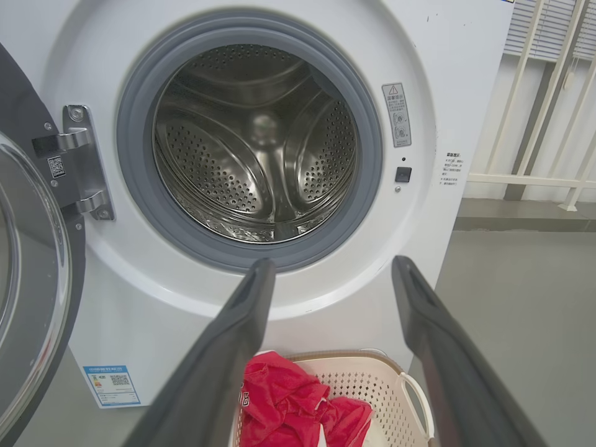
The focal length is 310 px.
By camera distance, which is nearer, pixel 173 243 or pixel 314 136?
pixel 173 243

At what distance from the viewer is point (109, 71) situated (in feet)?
1.103

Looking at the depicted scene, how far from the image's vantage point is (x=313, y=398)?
18.82 inches

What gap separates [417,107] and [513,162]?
1.396m

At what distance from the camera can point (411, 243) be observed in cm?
44.5

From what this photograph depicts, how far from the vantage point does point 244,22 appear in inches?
12.56

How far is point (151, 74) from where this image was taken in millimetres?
338

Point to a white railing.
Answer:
(580,112)

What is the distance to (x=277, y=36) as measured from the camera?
32.5cm

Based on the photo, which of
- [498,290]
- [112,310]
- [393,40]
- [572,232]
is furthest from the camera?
[572,232]

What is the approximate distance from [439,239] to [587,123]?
4.946ft

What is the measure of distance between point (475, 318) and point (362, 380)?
45.4cm

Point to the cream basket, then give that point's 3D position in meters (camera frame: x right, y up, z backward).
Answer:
(388, 385), at (0.154, -0.277, -0.506)

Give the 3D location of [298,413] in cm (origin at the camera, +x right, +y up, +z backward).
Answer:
(0.1, -29.4, -47.3)

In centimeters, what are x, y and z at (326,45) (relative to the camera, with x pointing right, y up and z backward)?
(3.3, 20.3, -33.7)

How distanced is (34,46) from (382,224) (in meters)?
0.449

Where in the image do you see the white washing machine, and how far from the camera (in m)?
[468,75], 0.344 m

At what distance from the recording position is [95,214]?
0.405m

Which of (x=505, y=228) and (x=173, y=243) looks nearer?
(x=173, y=243)

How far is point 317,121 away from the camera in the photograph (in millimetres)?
643
